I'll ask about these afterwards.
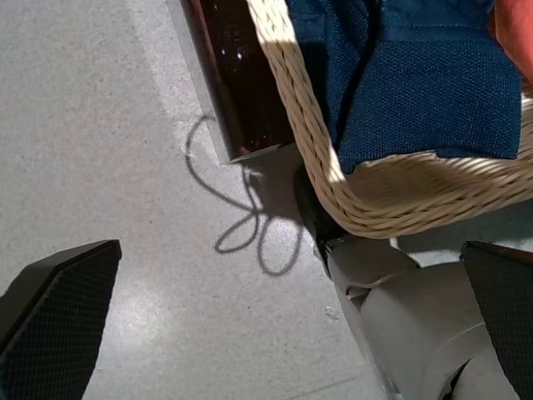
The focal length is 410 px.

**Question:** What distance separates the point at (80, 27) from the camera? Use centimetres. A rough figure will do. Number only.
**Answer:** 48

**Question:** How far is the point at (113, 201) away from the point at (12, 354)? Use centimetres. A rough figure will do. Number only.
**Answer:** 46

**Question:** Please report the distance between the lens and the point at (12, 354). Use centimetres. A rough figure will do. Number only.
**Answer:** 6

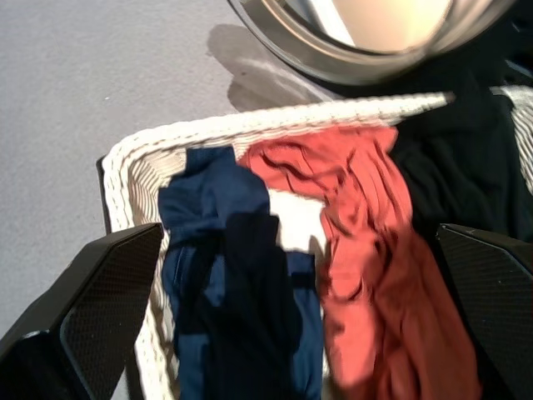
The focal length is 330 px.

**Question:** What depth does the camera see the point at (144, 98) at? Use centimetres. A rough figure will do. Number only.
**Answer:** 60

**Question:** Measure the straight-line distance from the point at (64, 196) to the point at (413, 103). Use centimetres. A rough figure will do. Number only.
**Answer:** 54

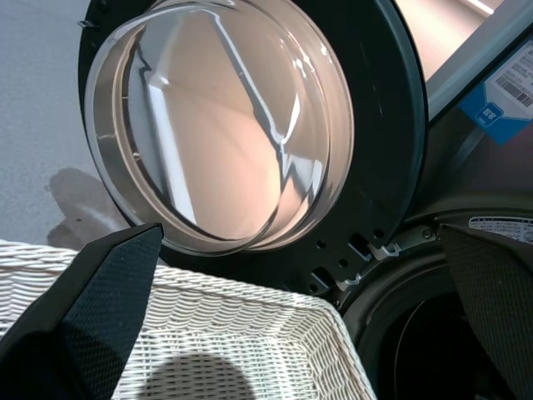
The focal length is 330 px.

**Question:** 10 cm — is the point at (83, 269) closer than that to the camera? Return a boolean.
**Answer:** true

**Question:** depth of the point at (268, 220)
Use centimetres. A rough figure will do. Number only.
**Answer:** 34

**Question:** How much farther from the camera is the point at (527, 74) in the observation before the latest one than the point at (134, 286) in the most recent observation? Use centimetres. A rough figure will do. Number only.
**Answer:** 21

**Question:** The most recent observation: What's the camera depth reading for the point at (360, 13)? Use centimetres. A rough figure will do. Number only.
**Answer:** 25

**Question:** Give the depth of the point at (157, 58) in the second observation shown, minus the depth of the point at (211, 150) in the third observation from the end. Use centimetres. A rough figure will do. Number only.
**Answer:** 13

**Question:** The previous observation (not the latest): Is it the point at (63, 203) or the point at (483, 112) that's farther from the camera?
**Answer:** point at (63, 203)

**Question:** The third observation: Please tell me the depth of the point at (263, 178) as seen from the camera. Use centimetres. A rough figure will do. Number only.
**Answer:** 34

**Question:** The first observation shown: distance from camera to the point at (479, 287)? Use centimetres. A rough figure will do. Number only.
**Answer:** 11

